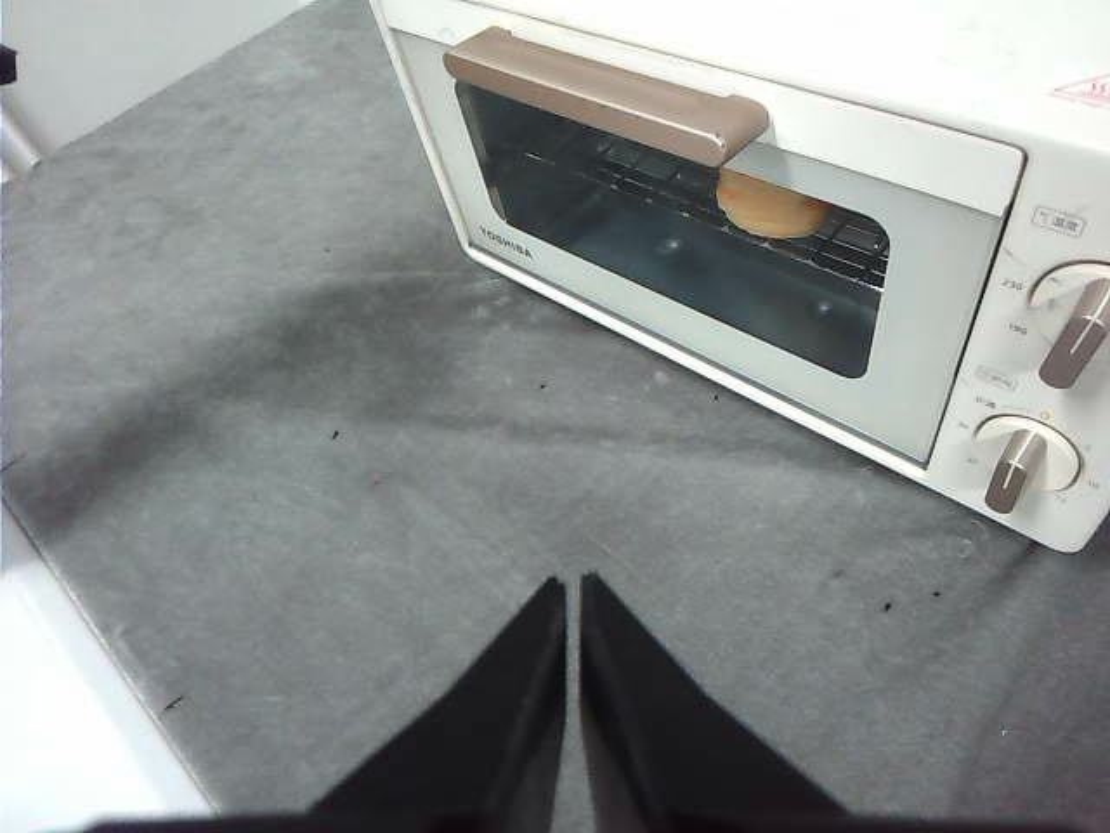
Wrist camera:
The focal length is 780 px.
width of the beige handle at <703, 129>: 0.023m.
the oven at <791, 238> range from camera: 0.315m.
camera-to-beige handle at <703, 129> distance: 0.252m.
